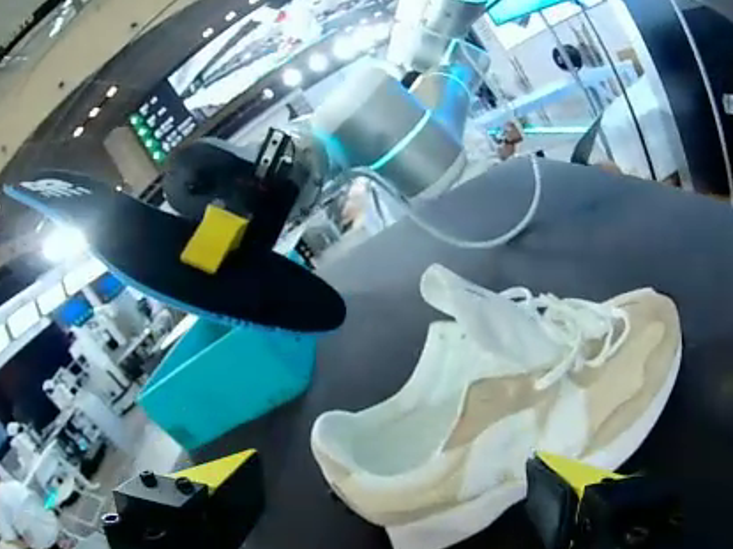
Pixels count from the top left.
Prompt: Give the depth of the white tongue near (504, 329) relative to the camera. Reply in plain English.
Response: The camera sees the white tongue near (504, 329) at a depth of 0.190 m.

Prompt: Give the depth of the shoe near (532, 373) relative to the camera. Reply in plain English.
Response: The camera sees the shoe near (532, 373) at a depth of 0.195 m.

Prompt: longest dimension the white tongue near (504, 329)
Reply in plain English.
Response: From one end to the other, the white tongue near (504, 329) is roughly 0.094 m.

